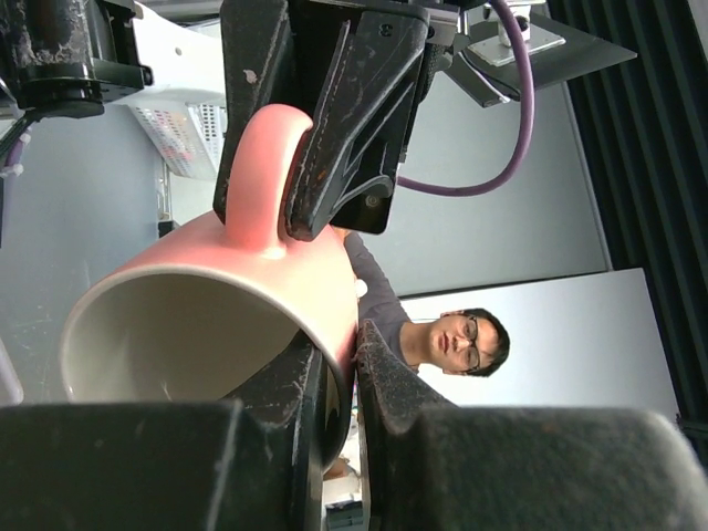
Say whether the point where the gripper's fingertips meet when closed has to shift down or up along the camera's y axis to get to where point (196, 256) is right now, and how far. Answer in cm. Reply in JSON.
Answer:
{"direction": "up", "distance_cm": 2.2}

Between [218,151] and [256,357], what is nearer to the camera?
[256,357]

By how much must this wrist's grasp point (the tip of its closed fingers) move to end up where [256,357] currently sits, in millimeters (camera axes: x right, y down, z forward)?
(-34, 17, 23)

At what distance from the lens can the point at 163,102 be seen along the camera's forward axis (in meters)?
0.638

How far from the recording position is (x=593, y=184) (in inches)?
111.78

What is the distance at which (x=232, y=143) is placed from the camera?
0.126 meters

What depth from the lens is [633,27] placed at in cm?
253.6

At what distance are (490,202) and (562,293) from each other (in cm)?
69.5

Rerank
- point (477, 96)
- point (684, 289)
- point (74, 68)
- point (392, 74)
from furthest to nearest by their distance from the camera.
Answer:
1. point (684, 289)
2. point (477, 96)
3. point (74, 68)
4. point (392, 74)

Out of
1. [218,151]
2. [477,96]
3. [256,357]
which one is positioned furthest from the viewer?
[218,151]

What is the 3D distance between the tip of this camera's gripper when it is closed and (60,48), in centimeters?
26.9

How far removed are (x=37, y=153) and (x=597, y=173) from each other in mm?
3140

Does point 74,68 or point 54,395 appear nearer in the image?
point 74,68

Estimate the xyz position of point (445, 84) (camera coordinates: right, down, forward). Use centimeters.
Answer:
(63.0, -116.7, 273.9)

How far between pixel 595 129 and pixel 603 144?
11.8 centimetres

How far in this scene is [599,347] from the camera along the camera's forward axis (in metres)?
2.523

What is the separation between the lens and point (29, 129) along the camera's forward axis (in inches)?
16.20

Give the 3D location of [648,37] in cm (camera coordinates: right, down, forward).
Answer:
(175.6, -134.1, 248.1)

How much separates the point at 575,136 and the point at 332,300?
3.289 metres

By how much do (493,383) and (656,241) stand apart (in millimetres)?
1331

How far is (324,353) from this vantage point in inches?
4.31

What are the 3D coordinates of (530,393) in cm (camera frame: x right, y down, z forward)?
(103.8, 70.4, 242.3)

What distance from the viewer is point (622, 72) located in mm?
2596

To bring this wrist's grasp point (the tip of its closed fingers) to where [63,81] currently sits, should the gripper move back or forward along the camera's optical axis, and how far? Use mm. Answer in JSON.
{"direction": "forward", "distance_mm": 128}

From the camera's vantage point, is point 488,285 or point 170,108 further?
point 488,285

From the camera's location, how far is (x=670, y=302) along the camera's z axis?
8.344 ft

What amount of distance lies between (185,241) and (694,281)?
3056 mm
